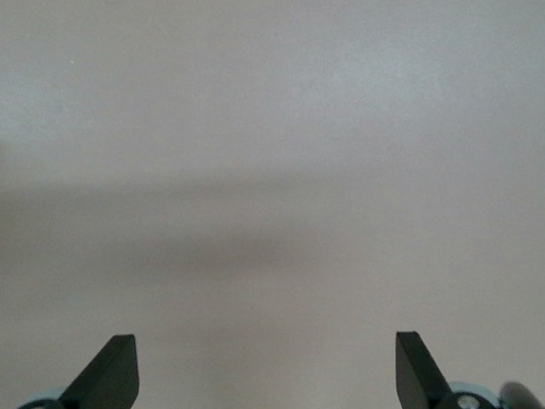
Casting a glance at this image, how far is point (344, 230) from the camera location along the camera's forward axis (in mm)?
598

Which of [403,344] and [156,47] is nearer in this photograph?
[403,344]

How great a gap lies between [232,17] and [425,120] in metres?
0.284

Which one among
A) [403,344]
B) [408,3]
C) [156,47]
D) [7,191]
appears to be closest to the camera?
[403,344]

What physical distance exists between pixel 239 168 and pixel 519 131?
0.372 meters

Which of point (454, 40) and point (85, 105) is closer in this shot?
point (454, 40)

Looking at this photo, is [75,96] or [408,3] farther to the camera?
[75,96]

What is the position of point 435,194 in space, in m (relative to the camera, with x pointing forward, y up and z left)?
(0.576, 0.013, -0.218)

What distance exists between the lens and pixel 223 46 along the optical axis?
0.566 m

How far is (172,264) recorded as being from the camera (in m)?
0.632

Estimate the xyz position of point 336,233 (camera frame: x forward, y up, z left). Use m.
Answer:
(0.600, -0.039, -0.088)

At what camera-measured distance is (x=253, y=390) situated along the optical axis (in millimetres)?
658

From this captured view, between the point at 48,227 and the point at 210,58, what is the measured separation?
13.10 inches

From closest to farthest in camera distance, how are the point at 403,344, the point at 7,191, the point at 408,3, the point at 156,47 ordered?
the point at 403,344
the point at 408,3
the point at 156,47
the point at 7,191

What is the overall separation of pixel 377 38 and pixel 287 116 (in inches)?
6.00

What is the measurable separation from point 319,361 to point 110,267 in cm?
32.7

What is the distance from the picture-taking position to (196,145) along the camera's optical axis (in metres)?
0.595

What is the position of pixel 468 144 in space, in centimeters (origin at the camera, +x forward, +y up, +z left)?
(55.9, 7.8, -25.7)

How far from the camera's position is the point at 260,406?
2.173 ft

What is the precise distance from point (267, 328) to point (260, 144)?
0.262 meters

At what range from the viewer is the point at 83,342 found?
2.199 ft

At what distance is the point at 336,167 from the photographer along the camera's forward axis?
58.2cm

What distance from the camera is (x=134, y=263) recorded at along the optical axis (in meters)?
0.637
